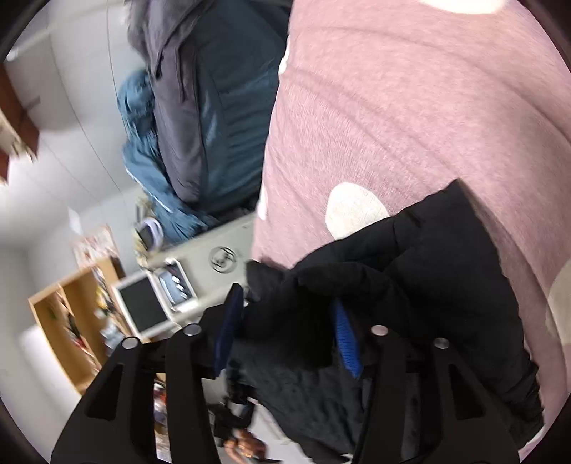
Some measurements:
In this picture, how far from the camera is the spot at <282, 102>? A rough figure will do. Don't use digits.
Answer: One hundred sixty-nine millimetres
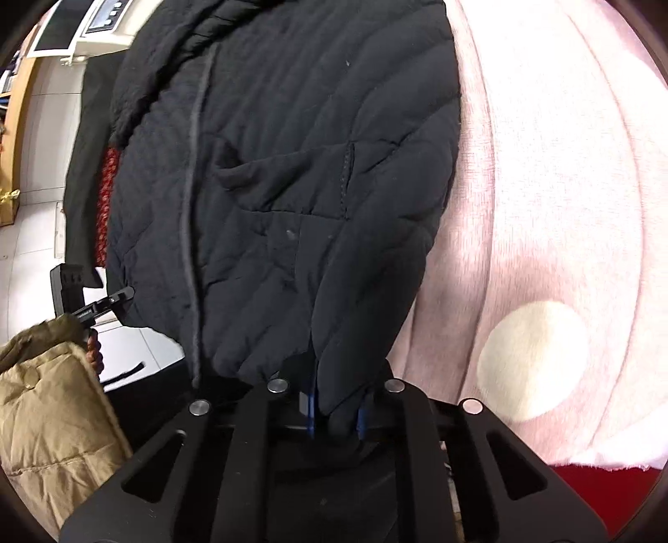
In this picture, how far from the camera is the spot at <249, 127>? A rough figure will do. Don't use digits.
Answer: One hundred fifty-three millimetres
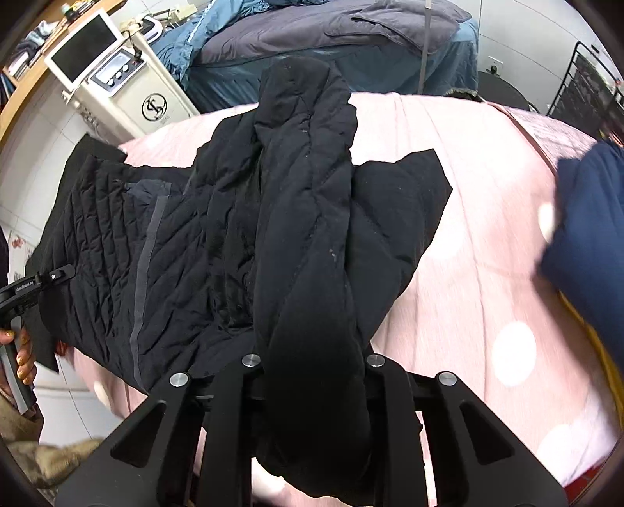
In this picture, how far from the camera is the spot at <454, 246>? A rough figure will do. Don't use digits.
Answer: Two hundred fifty-five millimetres
